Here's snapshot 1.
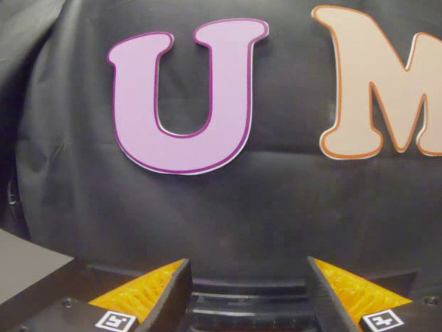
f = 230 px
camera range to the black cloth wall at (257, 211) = 36.9cm
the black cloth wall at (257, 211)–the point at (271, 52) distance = 28.9cm
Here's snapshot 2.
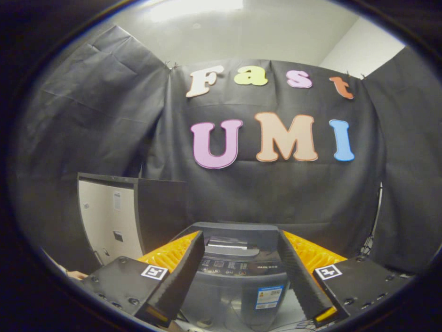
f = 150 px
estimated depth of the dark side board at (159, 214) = 42.2cm
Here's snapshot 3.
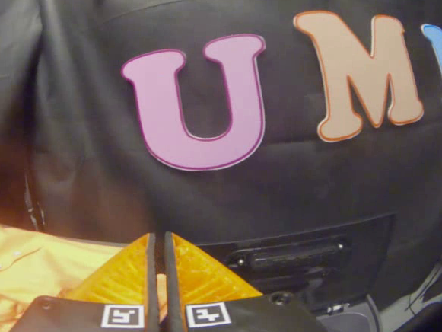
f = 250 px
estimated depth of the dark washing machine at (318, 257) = 31.7cm
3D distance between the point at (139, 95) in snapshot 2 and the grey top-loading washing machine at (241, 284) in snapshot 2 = 113.3cm
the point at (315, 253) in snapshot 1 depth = 36.3cm
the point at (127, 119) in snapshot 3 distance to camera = 50.6cm
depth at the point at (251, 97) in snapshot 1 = 32.7cm
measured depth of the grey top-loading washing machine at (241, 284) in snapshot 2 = 25.4cm
